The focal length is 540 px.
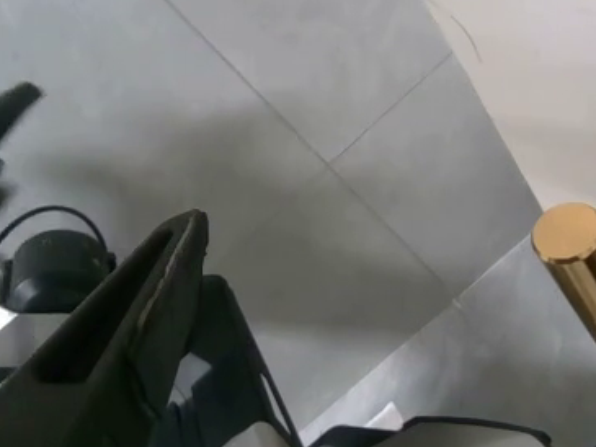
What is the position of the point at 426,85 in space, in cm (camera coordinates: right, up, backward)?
(19.9, 21.3, -80.5)

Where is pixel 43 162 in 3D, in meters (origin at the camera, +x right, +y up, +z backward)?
(-0.319, 0.077, -0.725)

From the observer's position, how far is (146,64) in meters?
0.689

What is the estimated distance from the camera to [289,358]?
106.0cm

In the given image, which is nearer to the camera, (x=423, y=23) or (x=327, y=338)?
(x=423, y=23)

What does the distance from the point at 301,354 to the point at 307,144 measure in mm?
457

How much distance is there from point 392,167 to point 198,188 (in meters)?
0.311

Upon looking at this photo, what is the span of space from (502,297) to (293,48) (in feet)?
2.075

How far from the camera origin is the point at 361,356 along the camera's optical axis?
1.117 meters

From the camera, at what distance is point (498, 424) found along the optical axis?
0.619m

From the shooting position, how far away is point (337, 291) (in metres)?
0.993

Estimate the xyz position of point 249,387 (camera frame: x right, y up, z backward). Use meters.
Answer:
(-0.048, -0.167, -0.546)

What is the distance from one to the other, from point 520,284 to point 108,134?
2.507ft

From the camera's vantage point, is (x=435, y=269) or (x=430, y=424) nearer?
(x=430, y=424)

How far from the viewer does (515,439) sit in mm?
590

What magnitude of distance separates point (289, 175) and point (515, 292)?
0.511 metres

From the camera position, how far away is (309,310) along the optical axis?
100.0 cm

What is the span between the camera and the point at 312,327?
40.47 inches

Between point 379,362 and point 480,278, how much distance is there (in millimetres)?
289

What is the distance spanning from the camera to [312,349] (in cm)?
106.3

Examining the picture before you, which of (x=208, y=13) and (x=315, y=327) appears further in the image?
(x=315, y=327)
